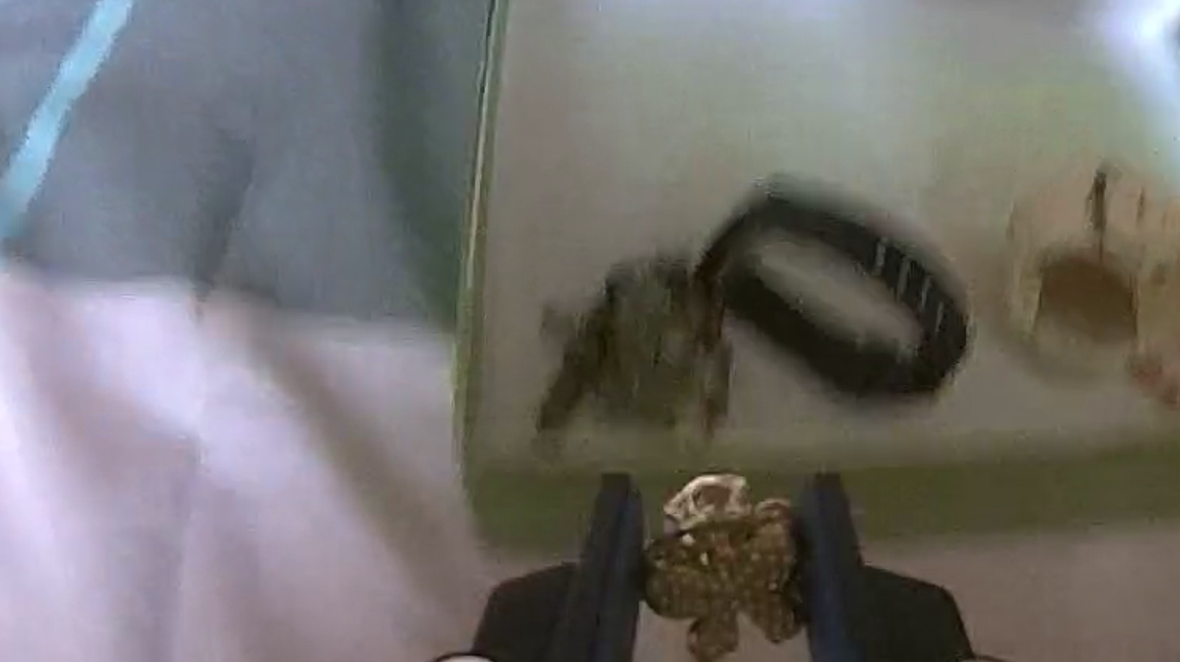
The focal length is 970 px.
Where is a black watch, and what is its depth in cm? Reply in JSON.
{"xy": [858, 367], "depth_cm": 25.6}
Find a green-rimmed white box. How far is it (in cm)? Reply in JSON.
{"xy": [919, 33], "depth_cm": 34.2}
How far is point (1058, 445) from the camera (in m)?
0.181
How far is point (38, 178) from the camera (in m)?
0.250
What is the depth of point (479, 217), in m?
0.192
